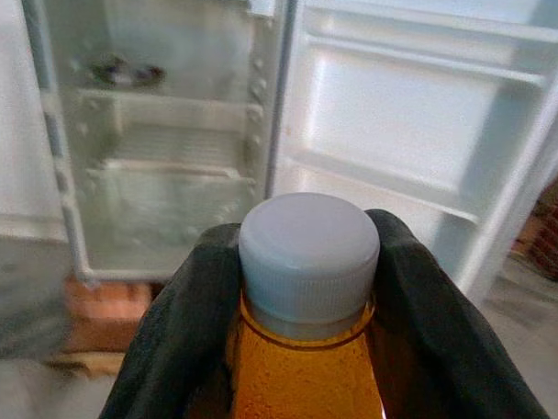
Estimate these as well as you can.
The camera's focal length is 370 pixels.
lens-to-orange bottle at (299, 390) distance (millimetres) = 78
the point at (47, 346) z-depth (millimetres) = 943
more remote of the point at (347, 93) and the point at (134, 264) = point at (134, 264)
the point at (173, 287) z-depth (millimetres) = 70
lens-to-point at (410, 156) distance (millimetres) = 597
